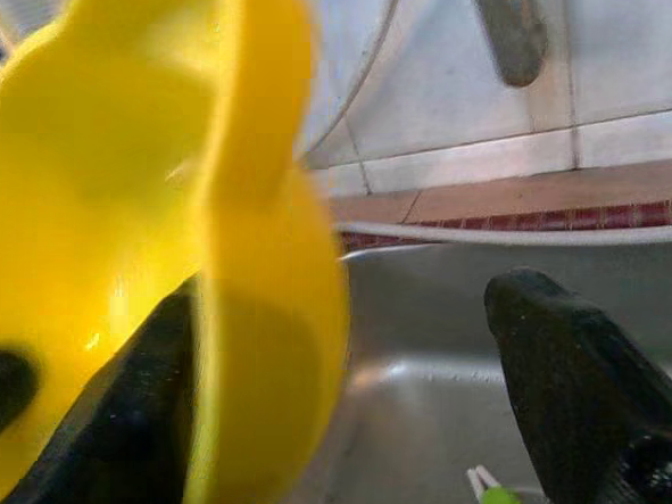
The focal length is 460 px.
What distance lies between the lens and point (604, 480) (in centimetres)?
6.2

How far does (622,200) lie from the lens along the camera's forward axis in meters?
0.319

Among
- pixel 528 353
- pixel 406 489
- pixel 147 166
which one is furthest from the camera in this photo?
pixel 406 489

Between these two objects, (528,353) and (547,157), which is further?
(547,157)

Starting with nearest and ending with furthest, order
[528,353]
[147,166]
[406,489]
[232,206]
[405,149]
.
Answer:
[232,206], [528,353], [147,166], [406,489], [405,149]

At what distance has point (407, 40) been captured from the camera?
0.367 metres

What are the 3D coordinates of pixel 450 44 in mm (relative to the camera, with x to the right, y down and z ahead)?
(89, -161, 357)

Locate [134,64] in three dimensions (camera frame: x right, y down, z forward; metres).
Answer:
(-0.042, -0.039, 0.094)

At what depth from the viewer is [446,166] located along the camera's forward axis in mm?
413

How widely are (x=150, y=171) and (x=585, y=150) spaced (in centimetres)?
34.7

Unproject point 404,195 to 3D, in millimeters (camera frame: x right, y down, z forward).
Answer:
(64, -54, 436)

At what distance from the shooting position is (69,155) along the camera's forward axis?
4.65 inches

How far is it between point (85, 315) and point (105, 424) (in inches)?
3.73

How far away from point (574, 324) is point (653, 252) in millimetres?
279

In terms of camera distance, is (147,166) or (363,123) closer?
(147,166)

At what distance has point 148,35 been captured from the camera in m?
0.087

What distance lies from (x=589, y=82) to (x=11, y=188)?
1.191 feet

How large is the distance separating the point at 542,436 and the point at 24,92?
4.89 inches

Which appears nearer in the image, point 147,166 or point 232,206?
point 232,206

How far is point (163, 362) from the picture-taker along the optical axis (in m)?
0.064

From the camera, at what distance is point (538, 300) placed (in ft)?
0.267

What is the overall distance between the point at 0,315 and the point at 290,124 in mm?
115

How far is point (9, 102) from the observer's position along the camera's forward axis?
0.101 m
